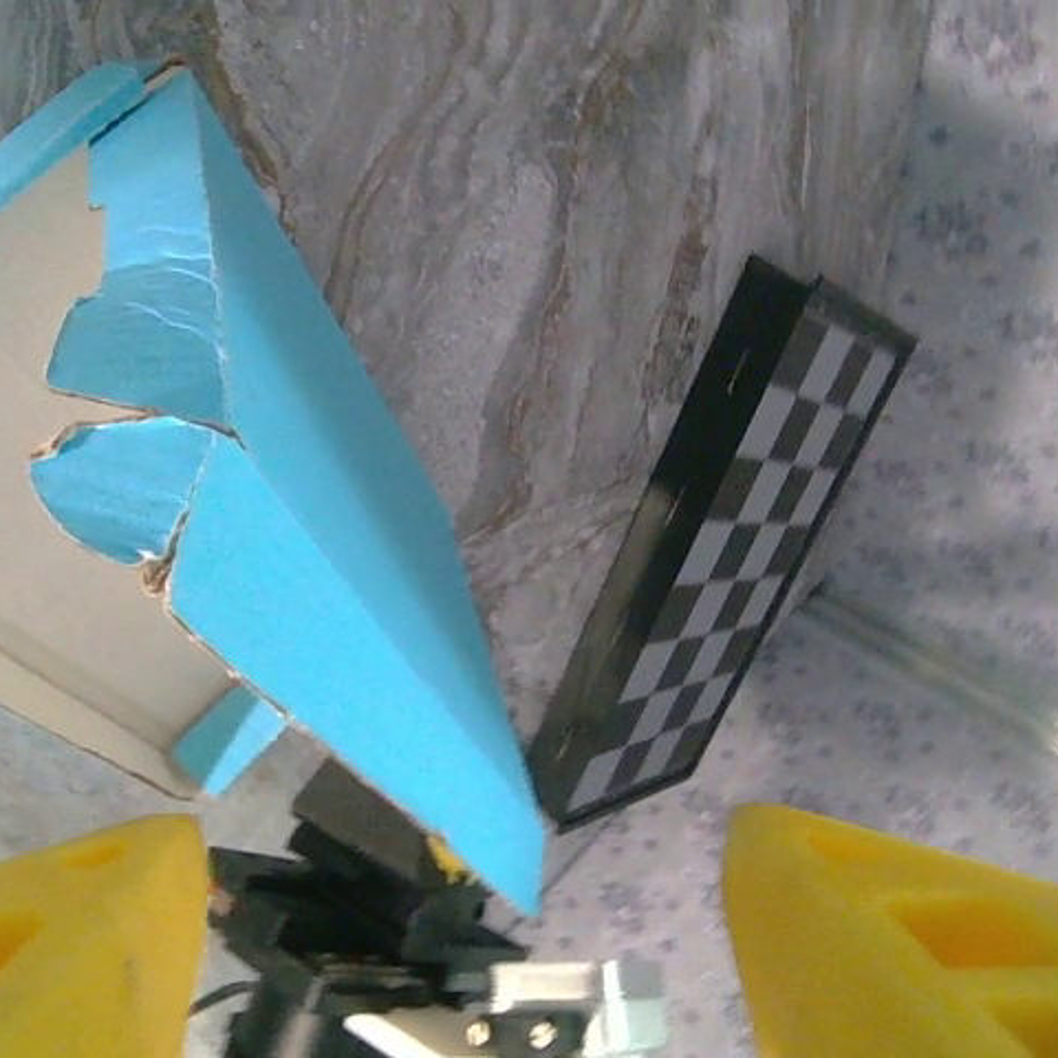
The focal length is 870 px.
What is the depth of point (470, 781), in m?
0.209
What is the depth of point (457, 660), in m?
0.231
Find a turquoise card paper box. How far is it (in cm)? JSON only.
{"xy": [228, 463], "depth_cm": 12.4}
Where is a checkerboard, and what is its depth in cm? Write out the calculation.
Location: (812, 402)
Edges: (591, 814), (837, 291)
Span in the image = sqrt((837 - 591)^2 + (814 - 291)^2) = 578 px
Real span: about 34.7 cm
Distance from the camera = focal length * real span / span in the image = 870 * 34.7 / 578 = 52.2 cm
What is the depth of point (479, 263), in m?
0.328
